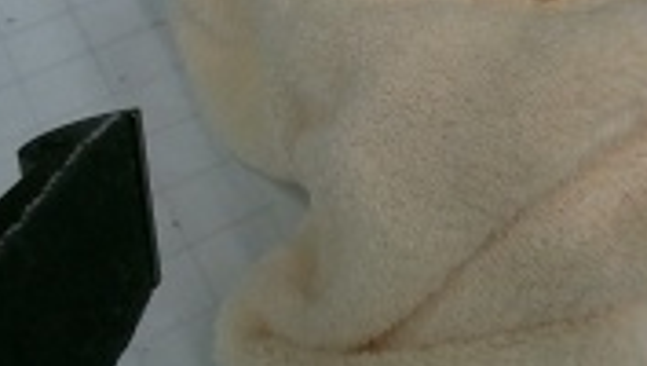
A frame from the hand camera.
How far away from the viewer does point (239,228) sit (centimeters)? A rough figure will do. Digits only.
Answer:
23
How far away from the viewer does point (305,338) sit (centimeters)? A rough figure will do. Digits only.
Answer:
17
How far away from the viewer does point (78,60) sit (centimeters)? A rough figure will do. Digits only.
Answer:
26
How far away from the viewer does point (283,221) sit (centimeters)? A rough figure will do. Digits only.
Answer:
23
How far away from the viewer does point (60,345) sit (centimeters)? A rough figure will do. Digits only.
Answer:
8
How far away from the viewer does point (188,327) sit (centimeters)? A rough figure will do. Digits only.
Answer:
22
